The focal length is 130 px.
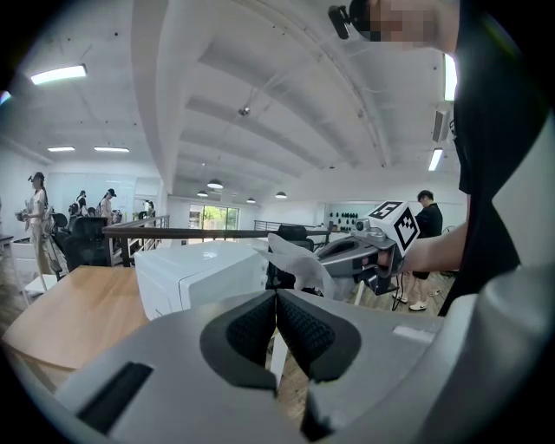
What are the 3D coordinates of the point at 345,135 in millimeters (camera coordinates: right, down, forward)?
(1928, -2475, 3078)

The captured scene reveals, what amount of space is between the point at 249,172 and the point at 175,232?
5308mm

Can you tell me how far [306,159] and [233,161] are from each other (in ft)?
9.445

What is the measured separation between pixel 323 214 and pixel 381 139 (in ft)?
12.600

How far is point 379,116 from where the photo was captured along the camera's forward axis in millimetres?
1893

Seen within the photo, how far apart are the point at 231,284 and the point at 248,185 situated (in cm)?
657.7

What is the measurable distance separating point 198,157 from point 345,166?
604.0cm

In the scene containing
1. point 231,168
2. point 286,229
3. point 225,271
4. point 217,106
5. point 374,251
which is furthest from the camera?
point 231,168

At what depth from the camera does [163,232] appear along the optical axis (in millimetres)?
862

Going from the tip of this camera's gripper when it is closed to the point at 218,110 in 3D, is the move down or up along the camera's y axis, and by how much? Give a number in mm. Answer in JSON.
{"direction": "up", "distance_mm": 2761}

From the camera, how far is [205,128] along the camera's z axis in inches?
119.77

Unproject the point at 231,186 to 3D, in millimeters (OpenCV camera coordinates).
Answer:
(-2252, -1789, 6195)

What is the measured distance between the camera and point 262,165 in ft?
17.100

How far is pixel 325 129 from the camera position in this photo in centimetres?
297.9

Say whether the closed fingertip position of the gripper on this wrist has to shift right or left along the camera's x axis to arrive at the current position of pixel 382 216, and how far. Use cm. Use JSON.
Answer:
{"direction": "right", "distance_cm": 16.2}

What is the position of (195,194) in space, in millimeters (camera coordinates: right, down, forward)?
(-3994, -1380, 5743)

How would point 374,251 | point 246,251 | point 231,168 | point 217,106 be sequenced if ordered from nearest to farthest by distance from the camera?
point 374,251
point 246,251
point 217,106
point 231,168

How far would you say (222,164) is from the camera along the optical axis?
5.010 metres

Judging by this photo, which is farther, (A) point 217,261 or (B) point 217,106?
(B) point 217,106

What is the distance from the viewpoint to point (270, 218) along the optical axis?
20.563ft

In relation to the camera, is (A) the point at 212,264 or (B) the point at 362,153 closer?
(A) the point at 212,264

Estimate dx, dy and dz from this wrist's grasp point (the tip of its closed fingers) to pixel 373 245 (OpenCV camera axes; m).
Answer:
(0.140, -0.018, 0.065)

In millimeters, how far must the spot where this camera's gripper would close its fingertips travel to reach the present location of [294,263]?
77

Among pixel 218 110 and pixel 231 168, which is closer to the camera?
pixel 218 110

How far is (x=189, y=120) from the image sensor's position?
2589 millimetres

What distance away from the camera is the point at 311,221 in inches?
238.35

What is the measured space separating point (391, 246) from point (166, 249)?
629mm
